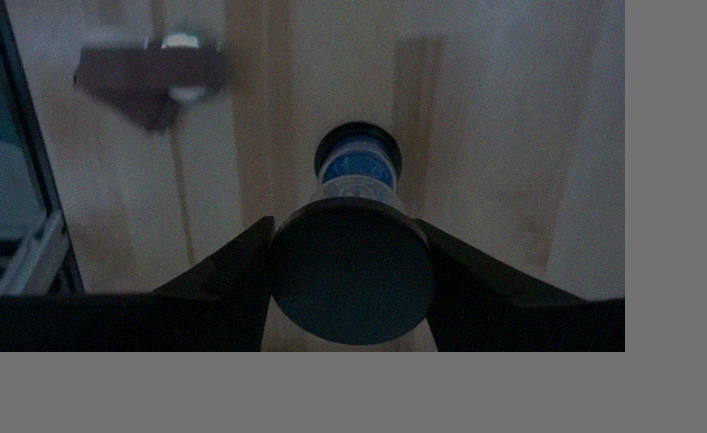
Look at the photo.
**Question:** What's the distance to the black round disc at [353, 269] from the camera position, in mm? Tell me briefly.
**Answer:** It's roughly 81 millimeters from the lens.

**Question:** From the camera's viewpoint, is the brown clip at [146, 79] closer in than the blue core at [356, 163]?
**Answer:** nope

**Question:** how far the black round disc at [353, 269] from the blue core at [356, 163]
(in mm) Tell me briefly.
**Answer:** Estimated: 65 millimeters.

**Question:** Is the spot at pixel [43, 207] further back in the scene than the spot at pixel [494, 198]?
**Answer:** yep

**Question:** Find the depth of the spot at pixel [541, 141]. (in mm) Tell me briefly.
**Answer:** About 156 millimeters from the camera.

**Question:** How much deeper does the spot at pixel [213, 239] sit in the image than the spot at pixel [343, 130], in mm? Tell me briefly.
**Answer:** Around 42 millimeters, I think.

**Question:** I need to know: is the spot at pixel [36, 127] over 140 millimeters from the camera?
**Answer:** yep

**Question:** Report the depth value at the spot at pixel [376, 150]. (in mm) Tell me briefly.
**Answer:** The spot at pixel [376, 150] sits about 150 millimeters away.

